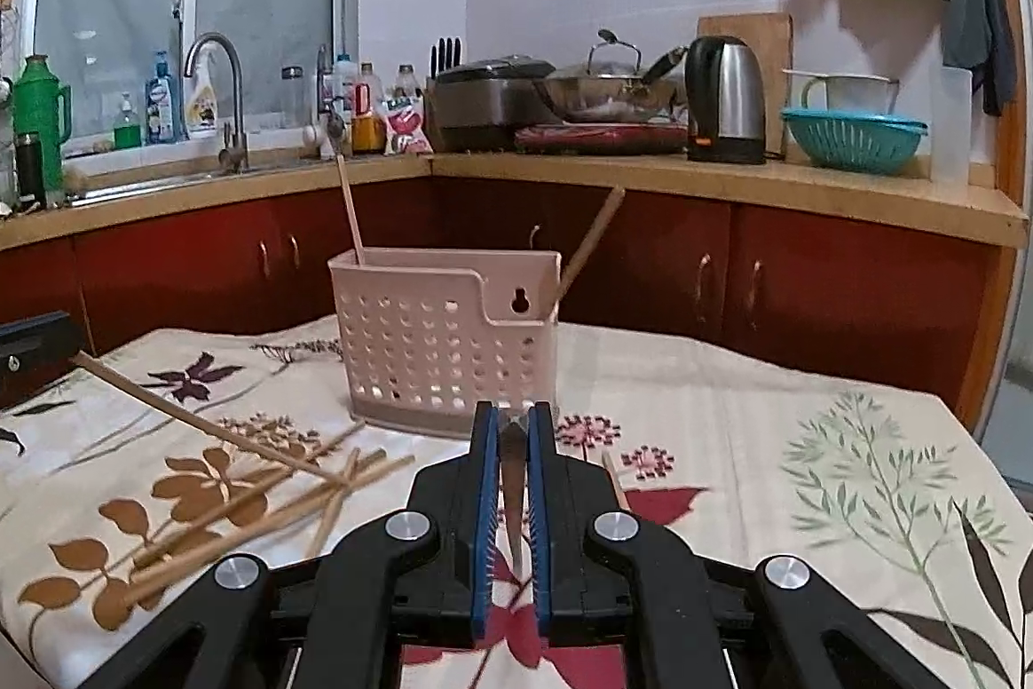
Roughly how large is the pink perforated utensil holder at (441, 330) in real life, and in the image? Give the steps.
Physical span: about 15.9 cm
Edge pixels: (440, 435), (445, 249)
Span in pixels = sqrt((445 - 440)^2 + (435 - 249)^2) = 186 px
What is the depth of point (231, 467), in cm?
39.5
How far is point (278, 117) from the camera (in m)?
1.596
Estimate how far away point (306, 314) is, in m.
1.064
